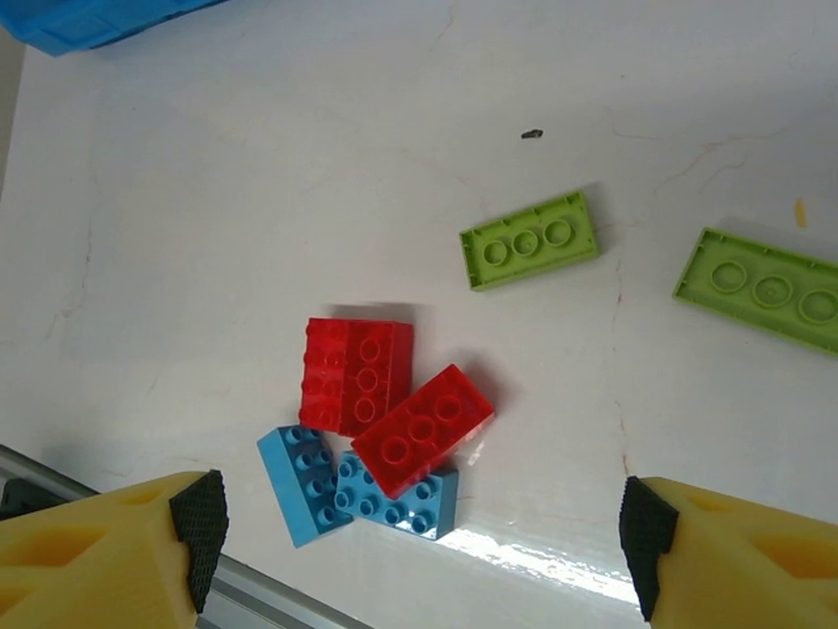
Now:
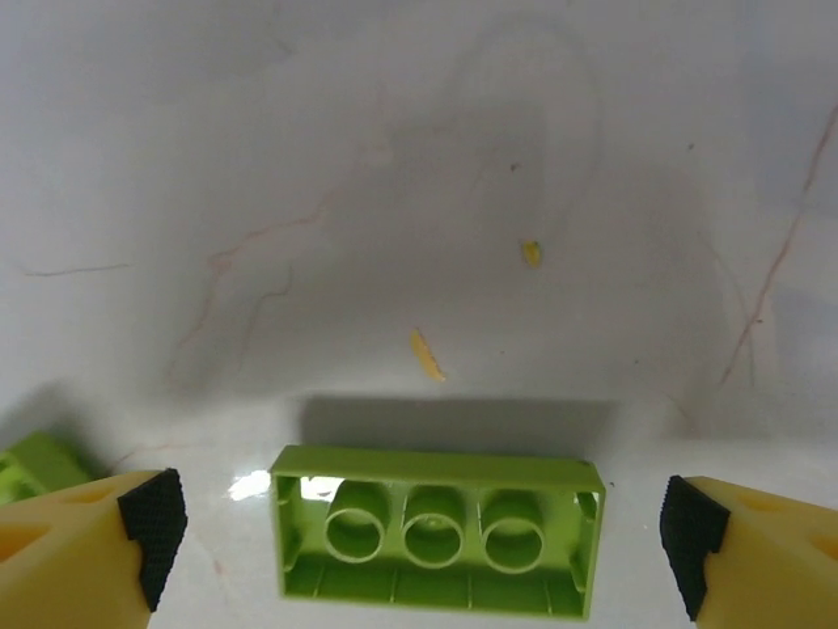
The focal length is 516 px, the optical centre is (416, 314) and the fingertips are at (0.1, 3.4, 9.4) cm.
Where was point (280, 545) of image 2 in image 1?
[687, 267]
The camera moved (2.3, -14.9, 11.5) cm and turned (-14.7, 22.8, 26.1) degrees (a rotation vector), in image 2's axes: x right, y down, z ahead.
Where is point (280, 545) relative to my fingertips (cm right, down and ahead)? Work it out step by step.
In image 1: (687, 267)
Lens distortion: small
Without the rotation = (687, 267) rotated by (14.7, -22.8, -26.1) degrees = (402, 74)
Shift in y = 74 − 545 = -471 px
Pixels from centre = 74 − 314 = -240 px
Depth = (focal length × move down − pixels from centre × move ahead) / shift = (516 × (-14.9) − (-240) × 11.5) / (-471) = (-7688.4 − (-2760)) / (-471) = -4928.4 / (-471) = 10.5 cm
Right of the camera = (x − centre x) × depth / focal length = (280 − 416) × 10.5 / 516 = -2.8 cm
Down from the camera = (y − centre y) × depth / focal length = (545 − 314) × 10.5 / 516 = 4.7 cm
Offset = (right, down, depth) − fingertips = (-2.8, 4.7, 10.5) − (0.1, 3.4, 9.4) = (-2.9, 1.3, 1.1) cm
If I closed now, would that point be between the fingertips? maybe
